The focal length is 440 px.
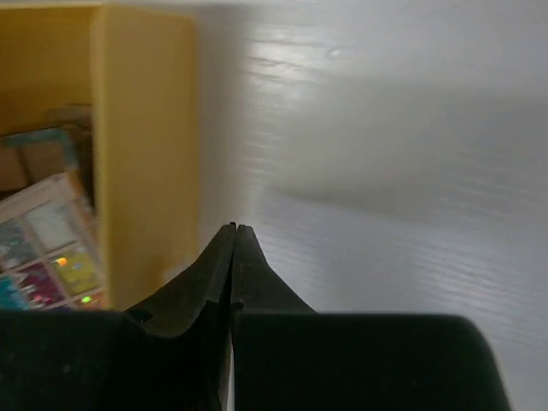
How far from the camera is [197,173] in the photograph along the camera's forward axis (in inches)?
6.75

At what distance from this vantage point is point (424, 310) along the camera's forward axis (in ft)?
0.57

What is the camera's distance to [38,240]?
15.7cm

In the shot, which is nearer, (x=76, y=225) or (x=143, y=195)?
(x=143, y=195)

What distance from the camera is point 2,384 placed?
0.100ft

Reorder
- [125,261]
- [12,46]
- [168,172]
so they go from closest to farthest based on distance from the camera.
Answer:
[125,261], [168,172], [12,46]

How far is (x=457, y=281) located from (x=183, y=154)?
0.11 m

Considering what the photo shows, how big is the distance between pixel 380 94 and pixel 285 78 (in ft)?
0.11

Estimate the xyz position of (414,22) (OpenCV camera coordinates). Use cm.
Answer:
(4.5, -5.8, 13.8)

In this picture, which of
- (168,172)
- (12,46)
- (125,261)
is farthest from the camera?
(12,46)

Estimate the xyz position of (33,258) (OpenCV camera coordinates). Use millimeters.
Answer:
(-90, 20, 160)

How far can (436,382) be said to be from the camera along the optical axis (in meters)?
0.03

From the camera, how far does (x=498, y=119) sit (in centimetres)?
14.3

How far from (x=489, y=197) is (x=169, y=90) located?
114 millimetres

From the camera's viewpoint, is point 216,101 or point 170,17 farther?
point 216,101

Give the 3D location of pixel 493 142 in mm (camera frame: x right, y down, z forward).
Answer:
(73, -21, 146)

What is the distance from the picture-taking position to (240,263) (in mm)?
106

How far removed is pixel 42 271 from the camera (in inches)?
6.34

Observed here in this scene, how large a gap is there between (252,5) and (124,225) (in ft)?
0.28

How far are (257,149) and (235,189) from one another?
0.062ft

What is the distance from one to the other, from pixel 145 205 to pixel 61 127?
0.05 meters

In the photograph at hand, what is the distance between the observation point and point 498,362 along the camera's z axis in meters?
0.17

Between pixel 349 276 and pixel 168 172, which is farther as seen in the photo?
pixel 349 276
